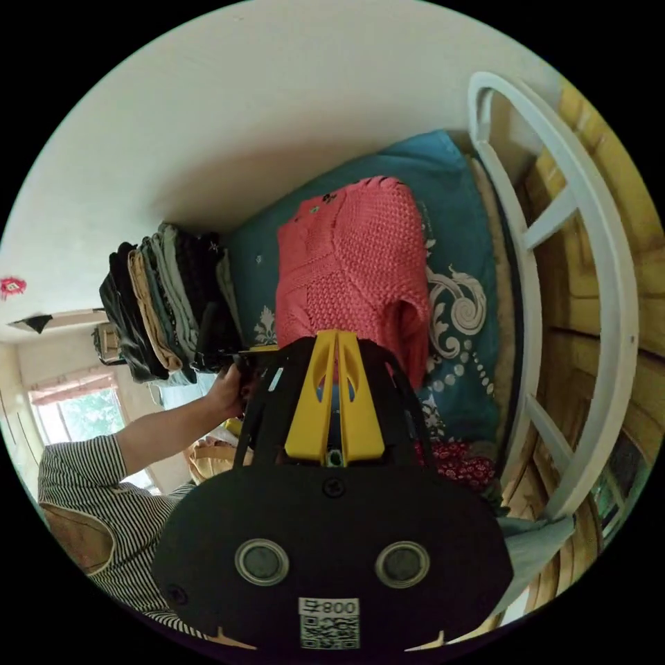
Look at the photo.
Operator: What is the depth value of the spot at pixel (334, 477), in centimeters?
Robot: about 5 centimeters
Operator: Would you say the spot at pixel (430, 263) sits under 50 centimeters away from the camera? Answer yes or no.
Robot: yes
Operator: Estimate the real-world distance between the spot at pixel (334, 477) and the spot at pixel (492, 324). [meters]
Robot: about 0.38 meters
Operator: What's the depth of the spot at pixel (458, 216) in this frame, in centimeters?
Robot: about 28 centimeters
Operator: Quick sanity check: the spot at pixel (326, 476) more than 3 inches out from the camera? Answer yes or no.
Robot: no
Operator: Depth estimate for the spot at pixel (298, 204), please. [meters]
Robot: about 0.46 meters
